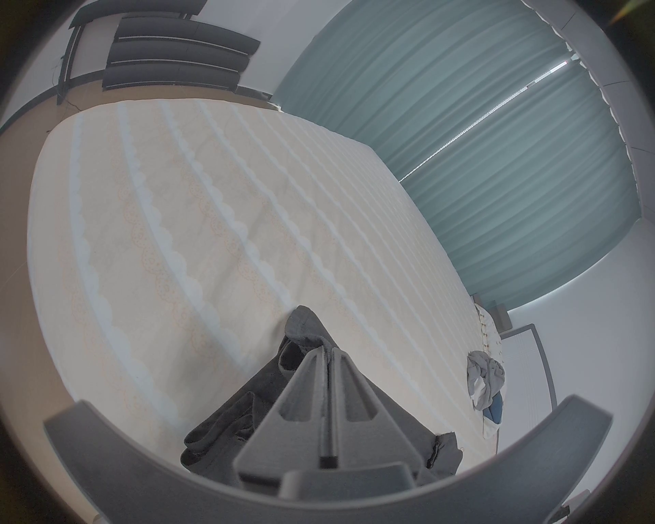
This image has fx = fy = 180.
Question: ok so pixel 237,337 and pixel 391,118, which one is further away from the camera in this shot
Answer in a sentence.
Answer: Of pixel 237,337 and pixel 391,118, the camera is farther from pixel 391,118.

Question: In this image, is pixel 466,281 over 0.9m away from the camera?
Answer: yep

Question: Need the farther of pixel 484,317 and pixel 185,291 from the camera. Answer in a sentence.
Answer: Of pixel 484,317 and pixel 185,291, the one with the larger depth is pixel 484,317.

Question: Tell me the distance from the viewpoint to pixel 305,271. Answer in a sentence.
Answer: The distance from the camera to pixel 305,271 is 0.23m.

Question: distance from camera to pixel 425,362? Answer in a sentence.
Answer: Pixel 425,362 appears at a camera distance of 0.32m.

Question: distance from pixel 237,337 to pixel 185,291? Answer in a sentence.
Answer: The vector from pixel 237,337 to pixel 185,291 has a length of 0.06m.

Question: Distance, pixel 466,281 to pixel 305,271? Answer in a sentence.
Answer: The estimated distance from pixel 305,271 to pixel 466,281 is 1.86m.

